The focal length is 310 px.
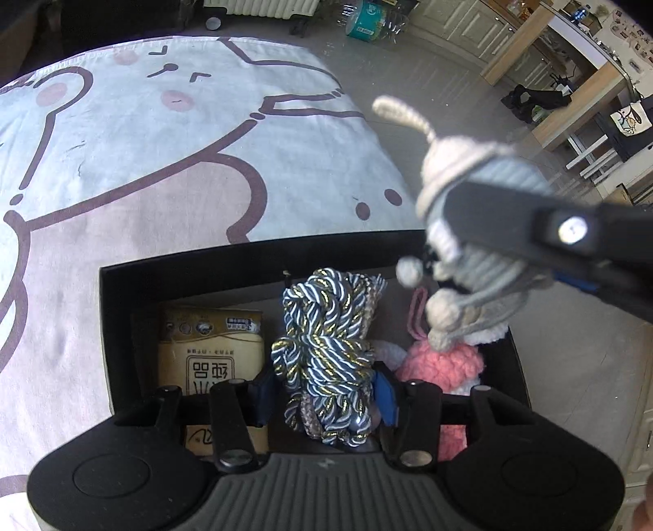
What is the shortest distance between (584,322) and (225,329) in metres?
0.99

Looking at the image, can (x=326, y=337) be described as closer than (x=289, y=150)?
Yes

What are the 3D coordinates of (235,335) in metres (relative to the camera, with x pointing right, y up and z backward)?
(-0.042, -0.018, -0.139)

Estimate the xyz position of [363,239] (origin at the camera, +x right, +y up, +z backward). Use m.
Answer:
(0.019, 0.028, -0.146)

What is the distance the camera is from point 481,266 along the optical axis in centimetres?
8.3

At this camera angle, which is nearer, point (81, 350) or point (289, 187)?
point (81, 350)

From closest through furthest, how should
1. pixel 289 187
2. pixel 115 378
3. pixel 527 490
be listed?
pixel 527 490, pixel 115 378, pixel 289 187

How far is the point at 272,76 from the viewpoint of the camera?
0.27 metres

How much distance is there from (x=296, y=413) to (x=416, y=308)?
0.11m

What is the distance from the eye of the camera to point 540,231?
0.204 ft

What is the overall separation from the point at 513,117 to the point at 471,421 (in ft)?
5.70

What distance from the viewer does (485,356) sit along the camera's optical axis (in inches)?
6.57

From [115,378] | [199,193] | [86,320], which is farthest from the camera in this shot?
[199,193]

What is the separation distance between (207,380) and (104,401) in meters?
0.07

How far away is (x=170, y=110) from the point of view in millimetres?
209

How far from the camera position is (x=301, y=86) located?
281mm

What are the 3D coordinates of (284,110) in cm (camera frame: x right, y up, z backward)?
(-4.0, 18.2, -25.4)

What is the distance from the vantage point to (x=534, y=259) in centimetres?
6.8

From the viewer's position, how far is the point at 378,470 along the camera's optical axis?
2.22 inches

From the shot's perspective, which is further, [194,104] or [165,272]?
[194,104]

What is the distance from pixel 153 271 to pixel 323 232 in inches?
5.20

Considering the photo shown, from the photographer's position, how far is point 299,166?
23.0cm

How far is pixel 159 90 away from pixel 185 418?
29.8cm
